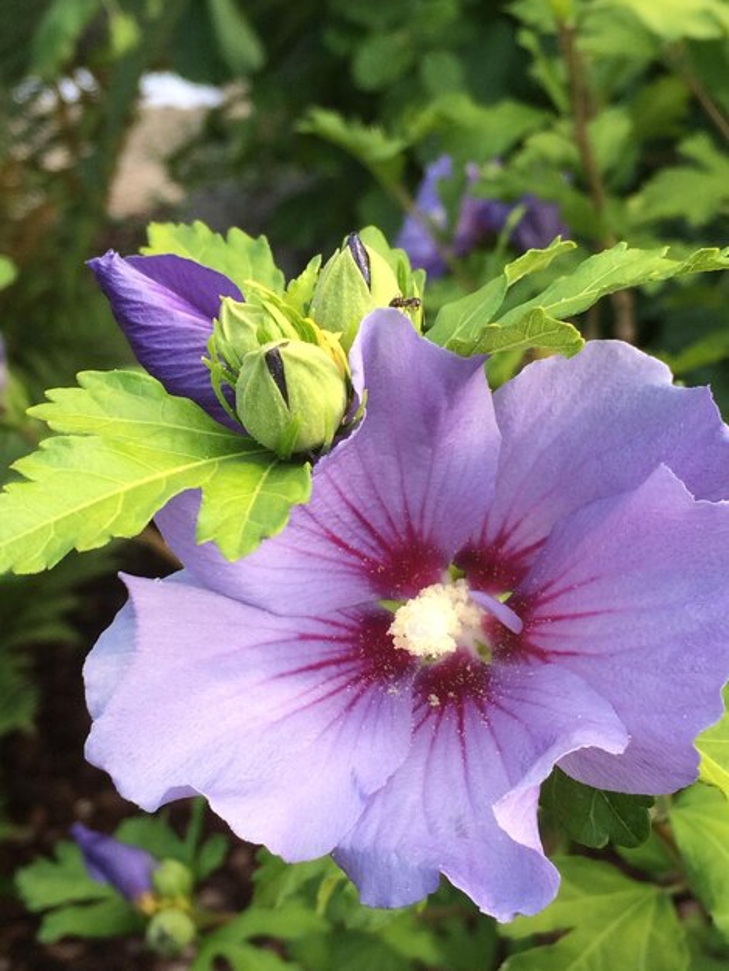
How much is the distance from the lobed green leaf at (219, 252) to the green leaf at (486, 306), in centimetres? 6.7 cm.
How far is pixel (611, 771) from me, looking through this camera, in centimetres? 26.1 cm.
What's the camera depth reading for the green leaf at (486, 306), in centimetres? 27.4 cm.
Need depth of the green flower bud at (290, 397) from the camera. [centimetres] 25.7 cm.
What's the distance to the rose of sharon bloom at (168, 318) from the camera position, in centimetres? 27.3 cm.
What's the depth of the ruffled petal at (374, 487) in this frame, in centimetres? 27.3 cm.
